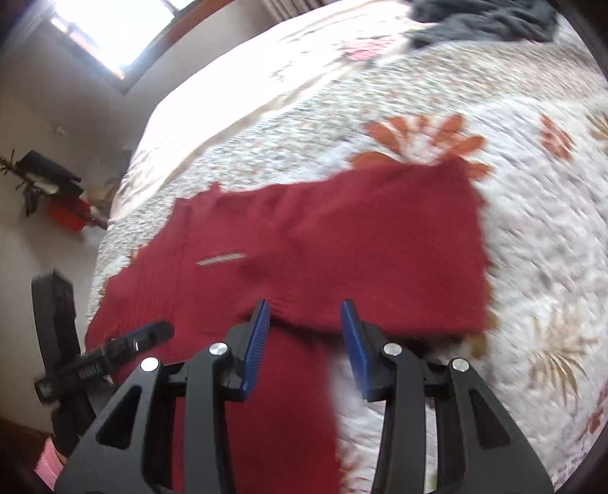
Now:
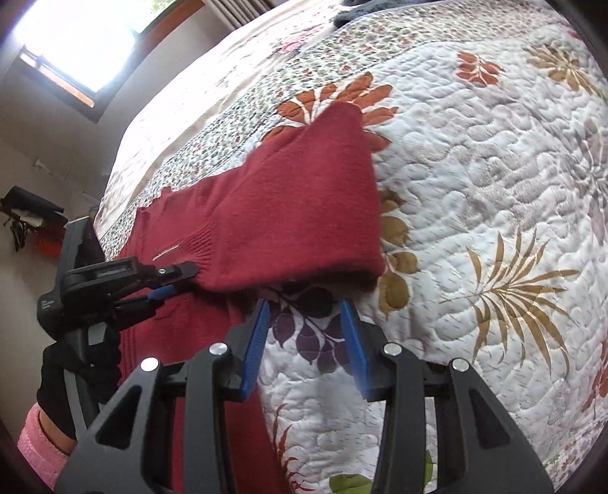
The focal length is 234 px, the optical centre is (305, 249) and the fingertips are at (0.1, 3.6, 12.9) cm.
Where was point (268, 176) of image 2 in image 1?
[372, 213]
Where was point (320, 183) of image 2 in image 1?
[437, 239]
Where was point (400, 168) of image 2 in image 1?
[492, 233]
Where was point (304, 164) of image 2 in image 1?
[419, 213]
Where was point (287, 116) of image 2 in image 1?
[380, 141]
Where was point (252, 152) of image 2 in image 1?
[336, 171]
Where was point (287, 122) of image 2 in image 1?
[381, 150]
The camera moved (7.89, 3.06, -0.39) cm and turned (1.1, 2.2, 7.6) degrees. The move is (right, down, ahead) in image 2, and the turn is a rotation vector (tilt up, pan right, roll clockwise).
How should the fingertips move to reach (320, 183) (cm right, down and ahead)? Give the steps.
Match in image 1: (437, 239)
Lens distortion: too large to triangulate
Depth ≈ 14.9 cm
Right of the camera ≈ 1.0 cm
Down from the camera ≈ -4.4 cm
Offset = (right, down, depth) - fingertips = (1.0, -4.4, 14.9) - (0.1, 3.6, 12.9) = (0.9, -8.0, 2.0) cm
Is that point where the fingertips would close? no
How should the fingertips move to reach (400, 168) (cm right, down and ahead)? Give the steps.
Match in image 1: (492, 233)
Lens distortion: too large to triangulate
Depth ≈ 16.3 cm
Right of the camera ≈ 7.4 cm
Down from the camera ≈ -6.3 cm
Offset = (right, down, depth) - fingertips = (7.4, -6.3, 16.3) - (0.1, 3.6, 12.9) = (7.3, -9.9, 3.4) cm
Is that point where the fingertips would close? no
